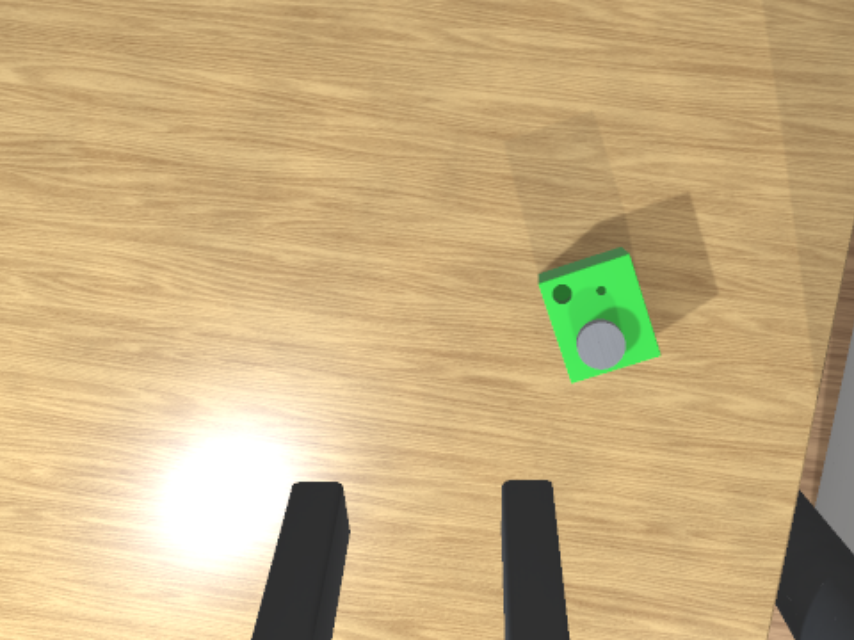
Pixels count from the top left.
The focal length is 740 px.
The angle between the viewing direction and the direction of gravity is 14 degrees.
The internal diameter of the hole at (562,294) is 0.013 metres.
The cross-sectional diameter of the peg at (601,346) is 0.031 metres.
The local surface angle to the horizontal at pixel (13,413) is 0 degrees.
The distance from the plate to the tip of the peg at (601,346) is 0.012 metres.
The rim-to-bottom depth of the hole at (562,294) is 0.016 metres.
